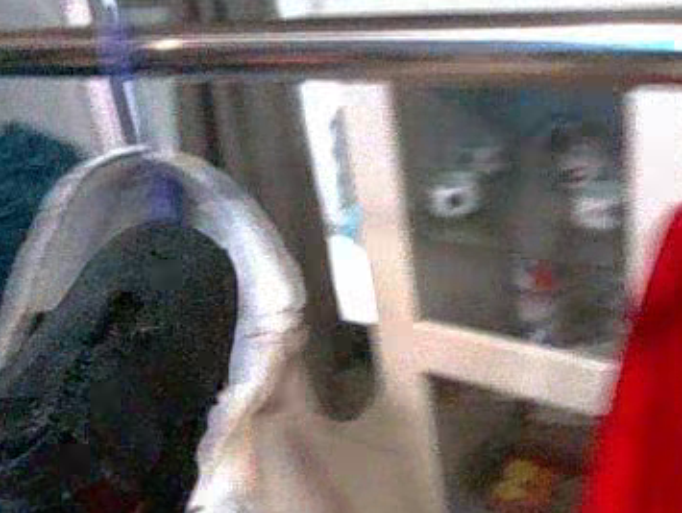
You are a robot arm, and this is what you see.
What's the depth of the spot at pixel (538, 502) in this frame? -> approx. 101.4 cm
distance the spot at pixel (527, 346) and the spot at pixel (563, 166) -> approx. 21.3 cm
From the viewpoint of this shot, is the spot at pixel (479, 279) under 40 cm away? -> nope
